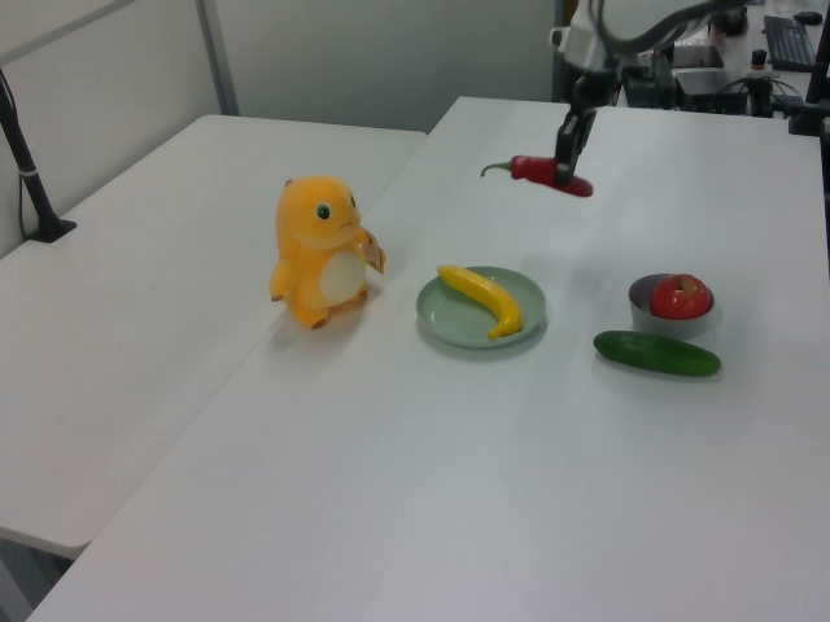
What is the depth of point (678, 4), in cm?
91.8
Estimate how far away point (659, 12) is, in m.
0.930
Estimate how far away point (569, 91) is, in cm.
113.6
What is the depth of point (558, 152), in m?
1.168
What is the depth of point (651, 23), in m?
0.939
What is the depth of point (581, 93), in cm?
112.6
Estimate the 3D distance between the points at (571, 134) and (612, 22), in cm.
19.8
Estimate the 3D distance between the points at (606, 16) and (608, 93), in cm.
18.1
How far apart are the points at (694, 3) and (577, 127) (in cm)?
27.1
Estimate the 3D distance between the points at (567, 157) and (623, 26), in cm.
24.7
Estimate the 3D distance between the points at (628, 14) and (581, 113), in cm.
20.8
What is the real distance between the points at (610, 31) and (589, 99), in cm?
16.3
